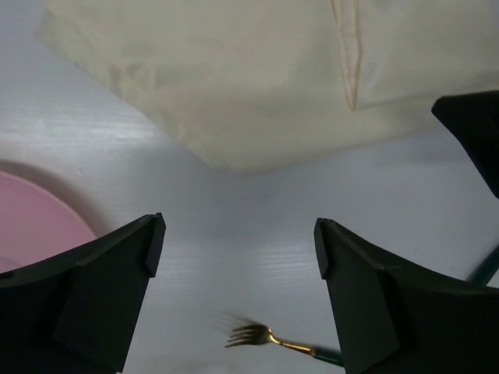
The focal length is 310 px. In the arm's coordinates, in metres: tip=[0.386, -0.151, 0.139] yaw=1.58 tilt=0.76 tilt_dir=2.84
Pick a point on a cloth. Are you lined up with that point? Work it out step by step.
Cloth: pixel (239, 78)
Going straight down, the gripper lands at: (203, 185)
Offset right in the picture ≈ 0.032 m
Offset up in the picture ≈ 0.091 m
Picture right, in the arm's axes = (cos(yaw), sin(yaw)) = (cos(1.58), sin(1.58)) = (-0.009, 1.000)
Picture up, in the arm's axes = (-sin(yaw), cos(yaw)) = (-1.000, -0.009)
Move = offset right * picture right + offset up * picture up = 0.032 * (-0.009, 1.000) + 0.091 * (-1.000, -0.009) = (-0.091, 0.031) m
New position = tip + move = (0.386, -0.151) + (-0.091, 0.031) = (0.295, -0.120) m
Length of the move = sqrt((-0.091)^2 + 0.031^2) = 0.096 m
Lined up (within 0.02 m)? 0.096 >= 0.02, so no
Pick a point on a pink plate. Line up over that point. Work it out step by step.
Pink plate: pixel (40, 227)
Going straight down, the gripper lands at: (203, 185)
Offset right in the picture ≈ -0.131 m
Offset up in the picture ≈ -0.030 m
Picture right, in the arm's axes = (cos(yaw), sin(yaw)) = (cos(1.58), sin(1.58)) = (-0.009, 1.000)
Picture up, in the arm's axes = (-sin(yaw), cos(yaw)) = (-1.000, -0.009)
Move = offset right * picture right + offset up * picture up = -0.131 * (-0.009, 1.000) + (-0.030) * (-1.000, -0.009) = (0.031, -0.131) m
New position = tip + move = (0.386, -0.151) + (0.031, -0.131) = (0.417, -0.282) m
Length of the move = sqrt(0.031^2 + (-0.131)^2) = 0.135 m
Lined up before the move (within 0.02 m)? 0.135 >= 0.02, so no
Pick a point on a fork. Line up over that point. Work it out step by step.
Fork: pixel (255, 334)
Going straight down, the gripper lands at: (203, 185)
Offset right in the picture ≈ 0.050 m
Offset up in the picture ≈ -0.157 m
Picture right, in the arm's axes = (cos(yaw), sin(yaw)) = (cos(1.58), sin(1.58)) = (-0.009, 1.000)
Picture up, in the arm's axes = (-sin(yaw), cos(yaw)) = (-1.000, -0.009)
Move = offset right * picture right + offset up * picture up = 0.050 * (-0.009, 1.000) + (-0.157) * (-1.000, -0.009) = (0.157, 0.051) m
New position = tip + move = (0.386, -0.151) + (0.157, 0.051) = (0.543, -0.100) m
Length of the move = sqrt(0.157^2 + 0.051^2) = 0.165 m
Lined up before the move (within 0.02 m)? 0.165 >= 0.02, so no
